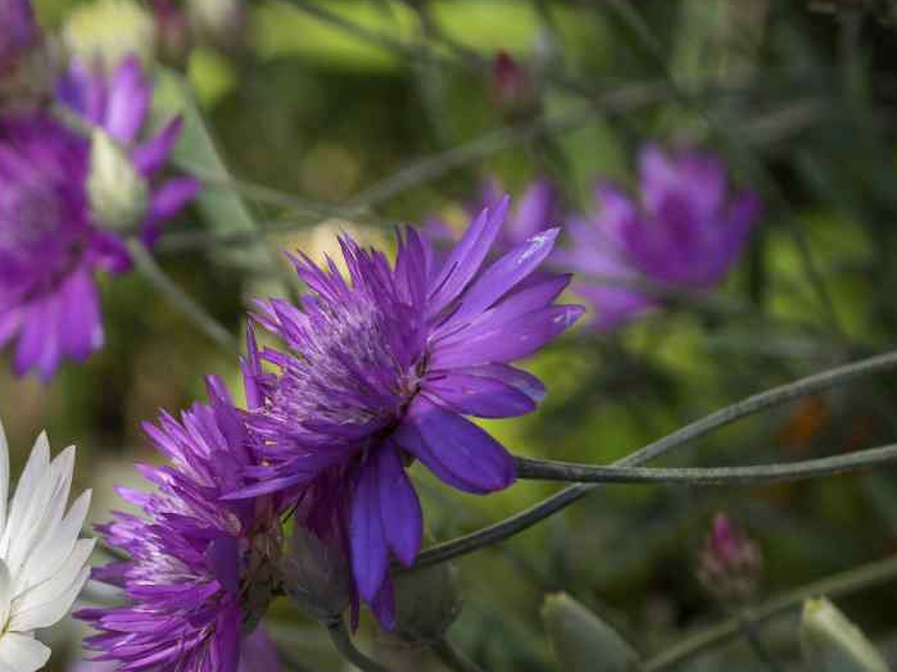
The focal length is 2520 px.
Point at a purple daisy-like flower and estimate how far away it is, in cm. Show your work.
Location: (403, 384)
Opposite edges: (311, 526), (507, 199)
Size in the image = sqrt((507 - 311)^2 + (526 - 199)^2) = 381 px
True size: about 3.7 cm
Distance = focal length * true size / size in the image = 2520 * 3.7 / 381 = 24.5 cm
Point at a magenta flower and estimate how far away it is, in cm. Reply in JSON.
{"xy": [187, 575], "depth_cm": 25.2}
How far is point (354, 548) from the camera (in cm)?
23.9
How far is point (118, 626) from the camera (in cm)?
25.1
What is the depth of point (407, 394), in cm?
24.7
